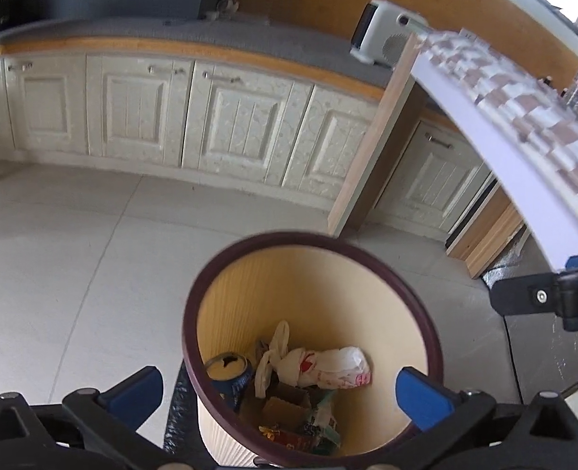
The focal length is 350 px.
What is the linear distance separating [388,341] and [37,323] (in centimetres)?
79.5

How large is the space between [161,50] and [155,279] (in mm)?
641

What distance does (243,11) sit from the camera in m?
1.253

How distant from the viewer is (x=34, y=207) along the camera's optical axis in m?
0.937

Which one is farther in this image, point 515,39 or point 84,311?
point 515,39

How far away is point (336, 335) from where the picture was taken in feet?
1.473

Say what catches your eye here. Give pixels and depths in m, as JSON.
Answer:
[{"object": "round bin", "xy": [228, 273], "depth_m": 0.345}, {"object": "crumpled white plastic bag", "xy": [327, 363], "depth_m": 0.422}, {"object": "dented blue can", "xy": [228, 373], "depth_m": 0.375}, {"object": "white appliance", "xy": [389, 32], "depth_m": 0.974}]

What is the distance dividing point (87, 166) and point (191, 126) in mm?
439

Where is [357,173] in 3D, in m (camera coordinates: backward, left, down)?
(-1.043, -0.204, -0.188)

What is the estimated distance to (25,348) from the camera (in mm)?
629

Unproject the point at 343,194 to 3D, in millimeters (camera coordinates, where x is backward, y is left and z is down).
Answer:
(-1143, -176, -133)

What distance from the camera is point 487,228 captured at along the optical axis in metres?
1.206

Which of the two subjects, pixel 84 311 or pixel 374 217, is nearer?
pixel 84 311

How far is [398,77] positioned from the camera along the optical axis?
84.7 centimetres

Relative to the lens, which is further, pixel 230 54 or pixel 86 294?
pixel 230 54

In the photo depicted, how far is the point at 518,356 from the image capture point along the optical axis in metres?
0.997

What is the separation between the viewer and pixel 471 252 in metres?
1.290

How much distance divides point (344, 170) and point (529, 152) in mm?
846
